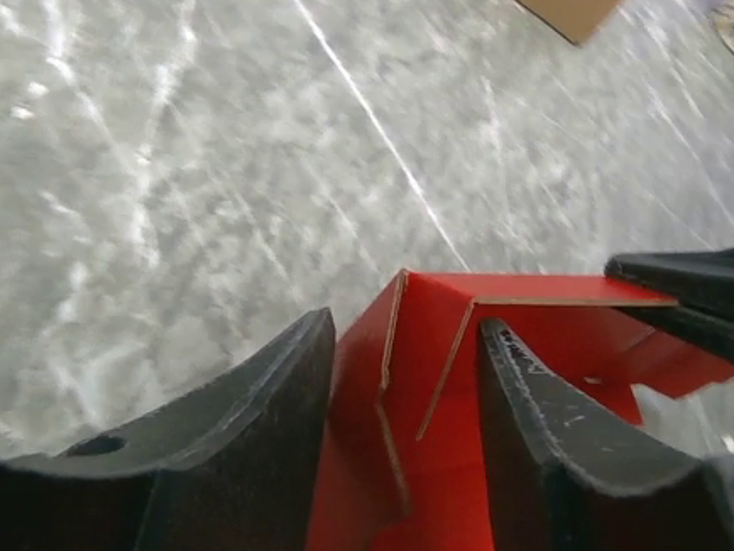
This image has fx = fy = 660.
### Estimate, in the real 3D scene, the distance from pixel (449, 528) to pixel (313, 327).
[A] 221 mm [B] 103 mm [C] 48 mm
B

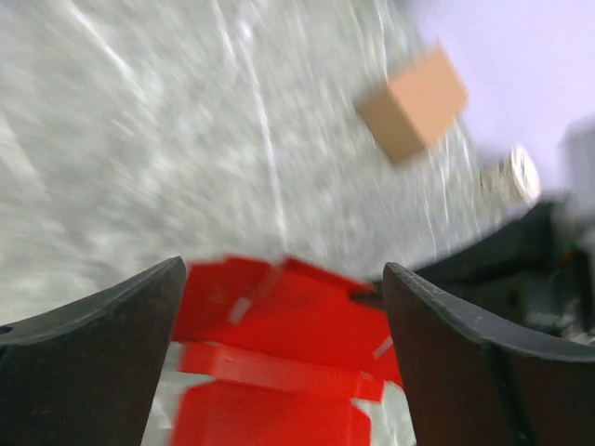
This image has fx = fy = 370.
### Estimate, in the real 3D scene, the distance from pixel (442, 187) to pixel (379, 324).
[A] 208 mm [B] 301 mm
B

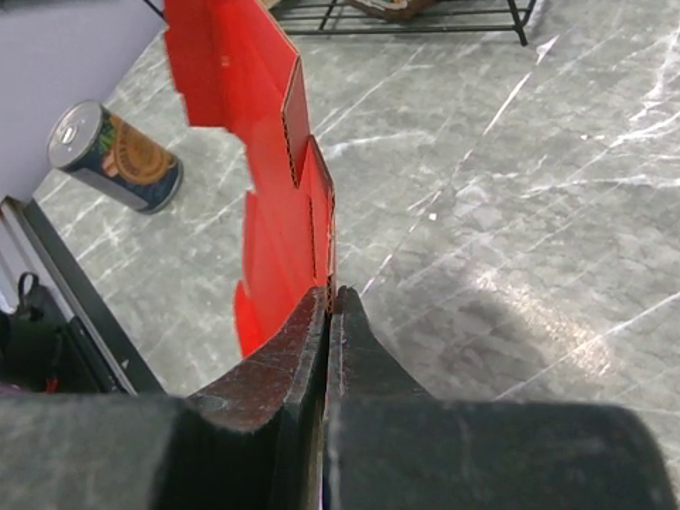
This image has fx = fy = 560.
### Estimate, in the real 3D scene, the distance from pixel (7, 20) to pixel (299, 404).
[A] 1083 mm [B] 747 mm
B

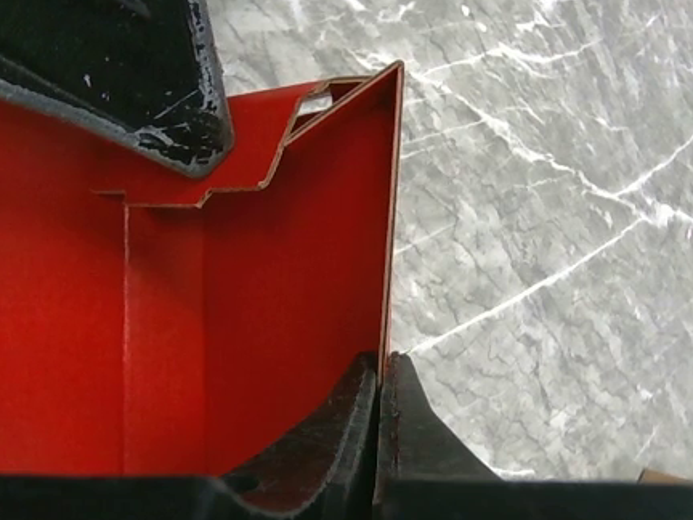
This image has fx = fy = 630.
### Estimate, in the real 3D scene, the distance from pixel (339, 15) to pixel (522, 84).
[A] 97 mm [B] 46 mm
A

